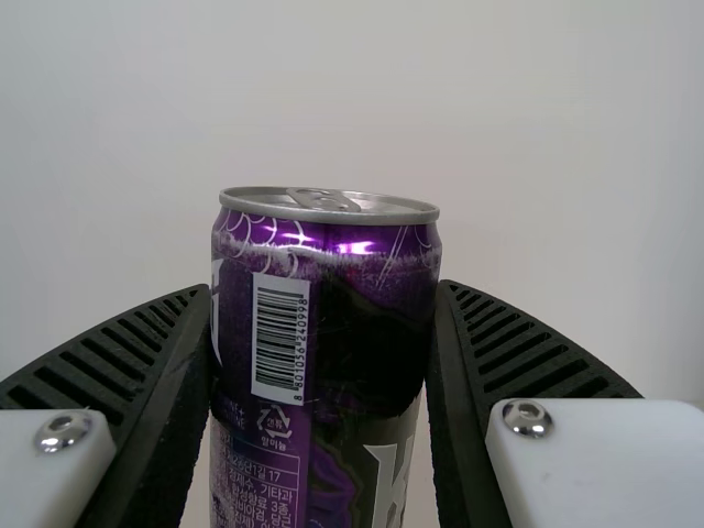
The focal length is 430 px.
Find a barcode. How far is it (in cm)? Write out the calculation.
Pixel: (282, 339)
Endpoints: (252, 338), (306, 340)
Size in the image = sqrt((306 - 252)**2 + (340 - 338)**2) = 54 px
Real size ~ 1.2 cm
Depth = focal length * real size / size in the image = 430 * 1.2 / 54 = 9.6 cm
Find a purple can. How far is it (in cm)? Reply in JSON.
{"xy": [352, 265], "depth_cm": 8.6}
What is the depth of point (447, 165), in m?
0.231
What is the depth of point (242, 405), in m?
0.096
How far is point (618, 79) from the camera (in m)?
0.222
